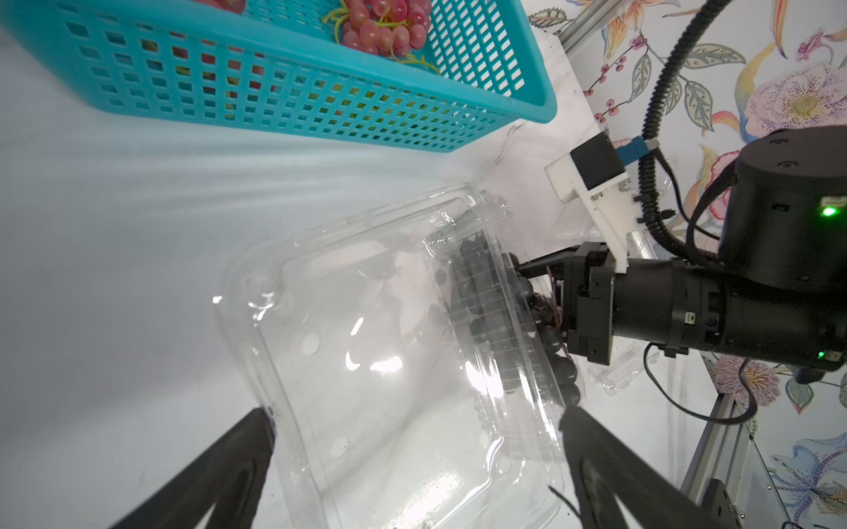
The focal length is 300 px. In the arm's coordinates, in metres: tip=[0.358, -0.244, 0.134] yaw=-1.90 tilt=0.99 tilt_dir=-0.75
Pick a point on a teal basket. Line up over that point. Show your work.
Teal basket: pixel (166, 59)
Where the gripper would land: (322, 409)
Error right in the picture: about -0.108 m
Error up in the picture: about 0.142 m
Picture right, in the arm's axes = (cos(yaw), sin(yaw)) = (cos(-1.90), sin(-1.90)) = (-0.323, -0.946)
Picture up, in the arm's axes = (-sin(yaw), cos(yaw)) = (0.946, -0.323)
Move = error right * picture right + error up * picture up = -0.108 * (-0.323, -0.946) + 0.142 * (0.946, -0.323) = (0.169, 0.056) m
Target = tip + move = (0.358, -0.244) + (0.169, 0.056) = (0.527, -0.188) m
Length of the move = sqrt(0.169^2 + 0.056^2) = 0.178 m
Lined up before moving (within 0.02 m)? 0.178 >= 0.02, so no
